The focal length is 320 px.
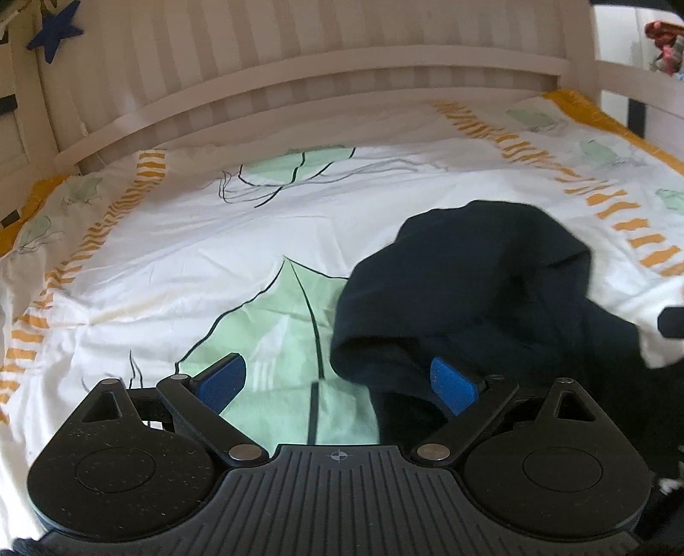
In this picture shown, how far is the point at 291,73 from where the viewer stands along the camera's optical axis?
718 mm

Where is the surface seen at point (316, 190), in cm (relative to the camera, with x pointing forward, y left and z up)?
(41.4, 2.9, 12.7)

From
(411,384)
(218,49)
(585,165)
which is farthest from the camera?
(218,49)

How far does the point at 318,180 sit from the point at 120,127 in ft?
2.465

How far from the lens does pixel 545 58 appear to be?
673 mm

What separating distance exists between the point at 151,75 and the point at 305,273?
2.917ft

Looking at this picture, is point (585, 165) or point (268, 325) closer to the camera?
point (268, 325)

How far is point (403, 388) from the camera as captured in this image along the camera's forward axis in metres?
0.158

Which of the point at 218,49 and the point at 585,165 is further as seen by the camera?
the point at 218,49

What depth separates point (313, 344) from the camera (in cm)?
23.9

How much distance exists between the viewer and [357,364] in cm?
17.3

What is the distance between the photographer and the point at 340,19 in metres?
0.657

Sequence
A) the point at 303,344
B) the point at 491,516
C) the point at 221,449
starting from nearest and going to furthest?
the point at 491,516
the point at 221,449
the point at 303,344

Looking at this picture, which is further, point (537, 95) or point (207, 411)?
point (537, 95)

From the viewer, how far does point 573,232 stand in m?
0.276

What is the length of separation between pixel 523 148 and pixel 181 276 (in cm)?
60.6

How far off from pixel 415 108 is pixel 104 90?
37.47 inches

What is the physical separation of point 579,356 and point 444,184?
27.1 centimetres

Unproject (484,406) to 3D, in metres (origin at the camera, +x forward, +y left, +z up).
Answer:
(0.076, -0.040, -0.033)

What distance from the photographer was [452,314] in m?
0.187

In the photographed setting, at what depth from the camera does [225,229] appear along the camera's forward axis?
0.362 meters

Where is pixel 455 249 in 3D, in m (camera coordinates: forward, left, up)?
(0.214, -0.083, 0.025)

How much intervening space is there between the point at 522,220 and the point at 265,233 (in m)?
0.250
